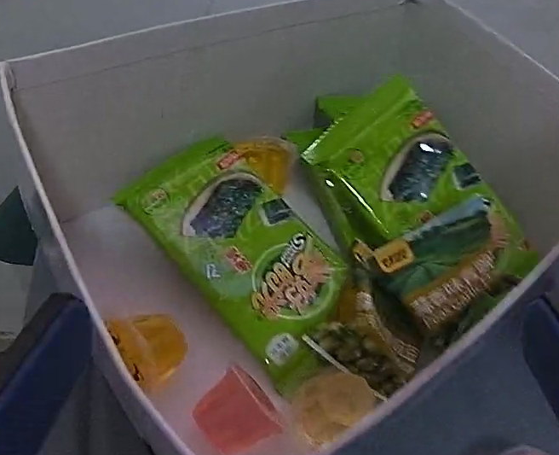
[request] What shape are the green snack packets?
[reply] Flat and rectangular
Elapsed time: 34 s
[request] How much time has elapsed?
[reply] 34 seconds
[request] Say the depth of pixel [112, 177]. In mm, please. Return JSON.
[reply] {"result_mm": 297}
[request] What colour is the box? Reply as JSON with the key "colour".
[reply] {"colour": "white"}
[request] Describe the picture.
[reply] An open white box holds green snack packets, some other small packets and a few small jelly cups, with dark gripper parts at the edges of the view.
